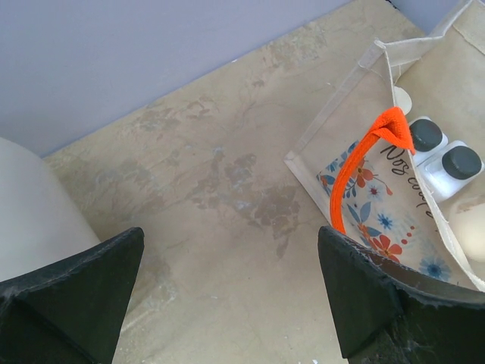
Input: find the forward offset of the white bottle near (453, 167) from the fingertips along the tool axis
A rough figure will do. Tell me briefly.
Output: I'd say 6 inches.
Input: The canvas bag near (391, 214) right of the gripper?
Output: Yes
Input: What's the approach-axis offset to the orange handle near (389, 127) from the fingertips? A rough figure will do. Tell me briefly.
Output: Approximately 5 inches.
Input: Question for the scene: gripper goes 6 inches ahead in its facing direction — is the canvas bag near (391, 214) still beyond it?
Output: No
Input: Quick one: lateral offset from the jaws to the white bottle near (453, 167)? A rough figure will do. Tell me briefly.
Output: Something like 9 inches right.
